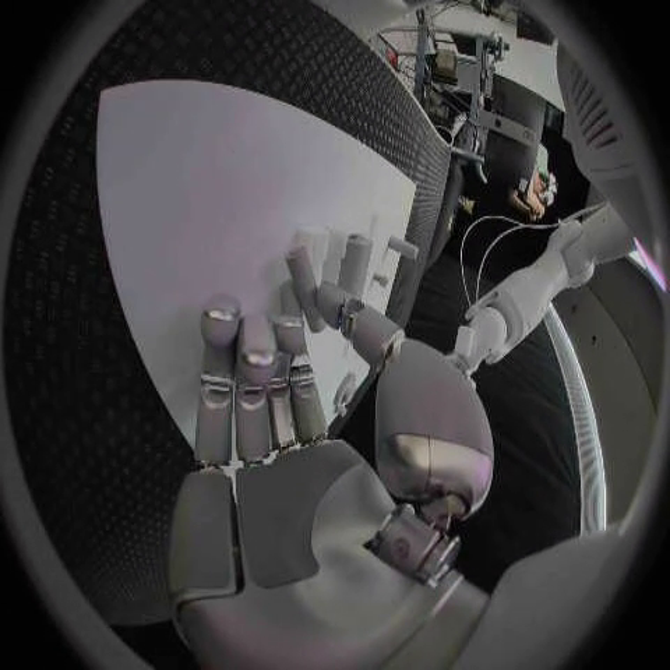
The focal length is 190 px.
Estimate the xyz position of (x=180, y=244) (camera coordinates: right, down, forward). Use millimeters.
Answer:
(-71, -34, 69)

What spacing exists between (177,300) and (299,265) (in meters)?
0.074

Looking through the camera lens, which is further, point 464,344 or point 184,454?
point 464,344

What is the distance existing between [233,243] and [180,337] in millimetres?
51

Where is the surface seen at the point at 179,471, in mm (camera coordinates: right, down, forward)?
(-125, 91, 110)

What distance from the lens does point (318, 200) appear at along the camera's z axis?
0.127 m

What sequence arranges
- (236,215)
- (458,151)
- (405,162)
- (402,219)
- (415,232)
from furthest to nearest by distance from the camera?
(458,151), (415,232), (402,219), (405,162), (236,215)

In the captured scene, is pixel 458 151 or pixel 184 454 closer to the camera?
pixel 184 454

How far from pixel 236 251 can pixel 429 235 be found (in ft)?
1.969

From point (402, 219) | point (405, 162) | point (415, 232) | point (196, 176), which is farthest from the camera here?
point (415, 232)

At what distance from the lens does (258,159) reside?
3.19 inches

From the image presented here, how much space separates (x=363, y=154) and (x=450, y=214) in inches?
57.45

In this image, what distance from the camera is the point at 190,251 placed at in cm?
7.4

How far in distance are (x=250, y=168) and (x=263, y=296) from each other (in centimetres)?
6.6

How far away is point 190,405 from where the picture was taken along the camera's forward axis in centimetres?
10.2

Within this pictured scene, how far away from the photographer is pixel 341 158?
12.4cm

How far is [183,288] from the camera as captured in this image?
77mm

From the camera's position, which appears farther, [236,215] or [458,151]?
[458,151]

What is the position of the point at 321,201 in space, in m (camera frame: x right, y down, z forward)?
(-0.006, -0.080, 0.129)

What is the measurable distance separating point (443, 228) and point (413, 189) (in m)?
1.239

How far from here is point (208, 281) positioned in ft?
0.289

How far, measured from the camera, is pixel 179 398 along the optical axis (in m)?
0.094

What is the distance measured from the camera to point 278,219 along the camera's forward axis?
0.355ft
